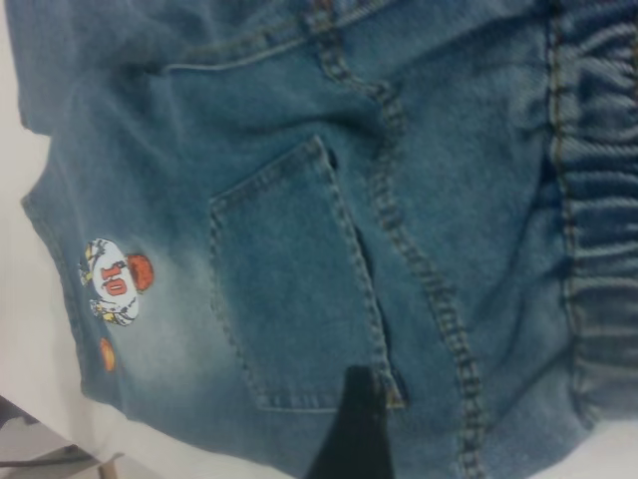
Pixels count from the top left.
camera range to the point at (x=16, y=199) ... 58.4 centimetres
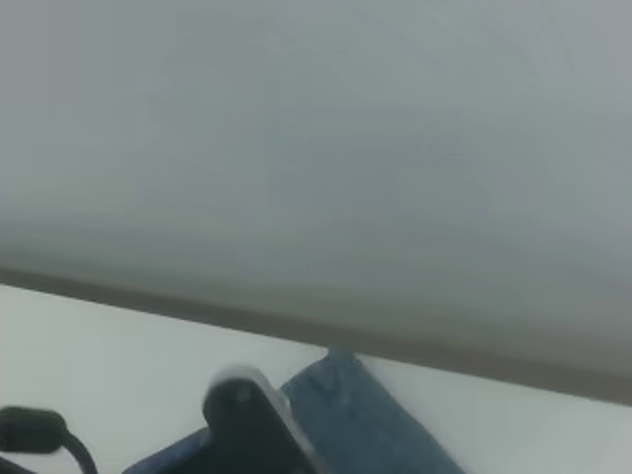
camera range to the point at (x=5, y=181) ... 86.0 centimetres
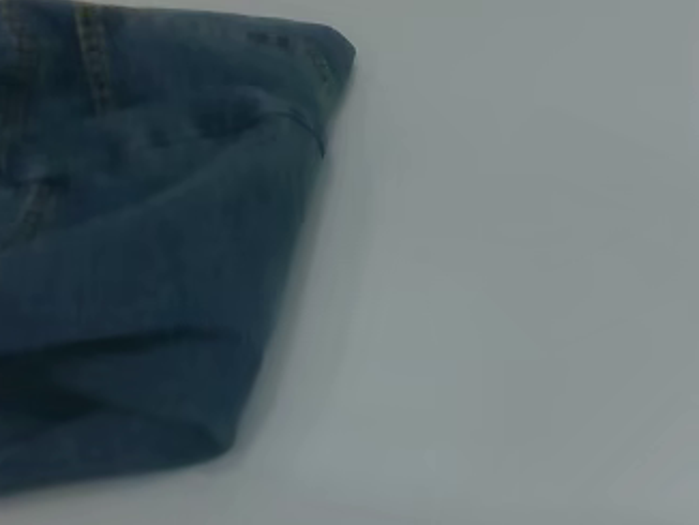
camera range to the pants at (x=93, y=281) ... 52.6 centimetres
